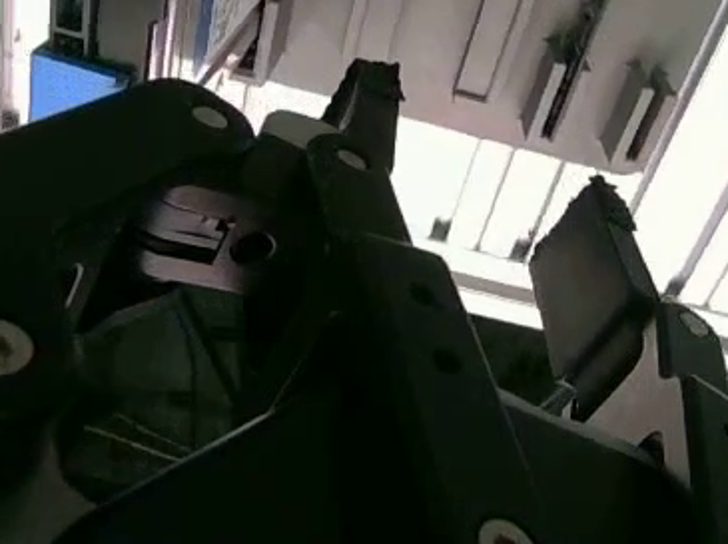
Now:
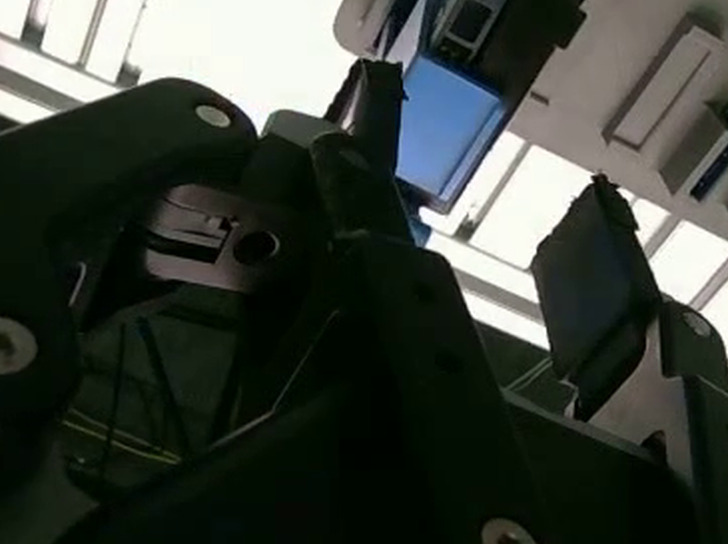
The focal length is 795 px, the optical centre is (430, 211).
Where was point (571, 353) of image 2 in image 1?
on the gripper
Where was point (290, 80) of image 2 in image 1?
hidden
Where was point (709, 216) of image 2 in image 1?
[587, 153]
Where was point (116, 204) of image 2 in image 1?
on the gripper
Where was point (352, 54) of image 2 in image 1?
[198, 62]
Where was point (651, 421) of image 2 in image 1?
on the gripper
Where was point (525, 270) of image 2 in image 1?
[429, 238]
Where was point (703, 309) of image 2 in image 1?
hidden
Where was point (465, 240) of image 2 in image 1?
hidden
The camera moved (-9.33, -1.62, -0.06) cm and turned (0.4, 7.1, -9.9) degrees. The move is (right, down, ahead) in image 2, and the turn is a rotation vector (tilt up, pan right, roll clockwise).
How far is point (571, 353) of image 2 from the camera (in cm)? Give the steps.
Match in image 1: it moves with the camera, so can't triangulate
Estimated depth ≈ 13.0 cm
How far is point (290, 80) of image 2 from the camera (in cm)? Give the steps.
Match in image 1: hidden, so can't triangulate
Estimated depth ≈ 32.3 cm
